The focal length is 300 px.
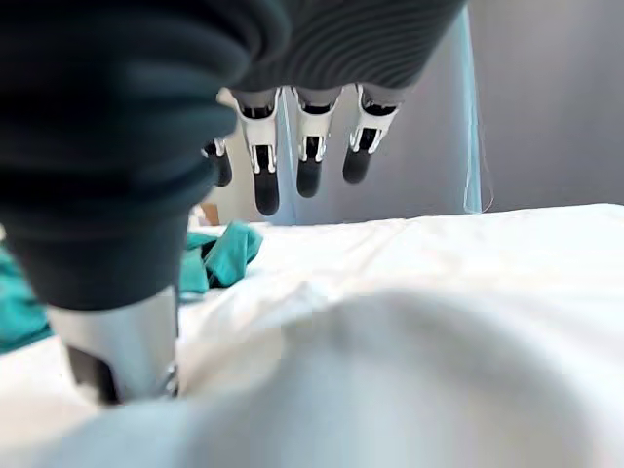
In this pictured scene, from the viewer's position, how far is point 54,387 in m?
0.175

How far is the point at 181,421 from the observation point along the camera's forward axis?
0.123 metres

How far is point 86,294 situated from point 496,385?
0.532 ft

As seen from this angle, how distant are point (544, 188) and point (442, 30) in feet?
3.181

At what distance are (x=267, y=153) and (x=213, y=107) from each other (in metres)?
0.104

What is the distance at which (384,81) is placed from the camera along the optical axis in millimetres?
92

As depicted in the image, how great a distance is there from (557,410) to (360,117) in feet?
0.524

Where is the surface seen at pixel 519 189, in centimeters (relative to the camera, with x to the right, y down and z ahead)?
(58.8, -17.0, 84.1)

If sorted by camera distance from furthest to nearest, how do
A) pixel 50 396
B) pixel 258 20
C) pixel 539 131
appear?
1. pixel 539 131
2. pixel 50 396
3. pixel 258 20

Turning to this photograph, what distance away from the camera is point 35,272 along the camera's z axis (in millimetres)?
71

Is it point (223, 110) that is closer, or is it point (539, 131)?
point (223, 110)

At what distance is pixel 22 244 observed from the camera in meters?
0.065

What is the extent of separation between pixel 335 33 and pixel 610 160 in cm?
105.6

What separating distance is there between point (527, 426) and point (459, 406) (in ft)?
0.078

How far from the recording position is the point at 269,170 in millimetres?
181

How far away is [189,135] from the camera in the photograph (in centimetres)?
6.3

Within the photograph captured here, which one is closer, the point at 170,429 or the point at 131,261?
the point at 131,261

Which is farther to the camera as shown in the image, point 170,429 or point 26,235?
point 170,429

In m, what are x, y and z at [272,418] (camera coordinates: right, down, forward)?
(-0.013, 0.069, 0.127)

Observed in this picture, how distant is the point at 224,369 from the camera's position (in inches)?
6.48

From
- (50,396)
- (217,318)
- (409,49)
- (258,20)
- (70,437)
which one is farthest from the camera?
(217,318)

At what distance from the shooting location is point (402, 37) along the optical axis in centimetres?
7.8

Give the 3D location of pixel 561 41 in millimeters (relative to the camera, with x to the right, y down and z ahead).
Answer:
(639, -525, 753)
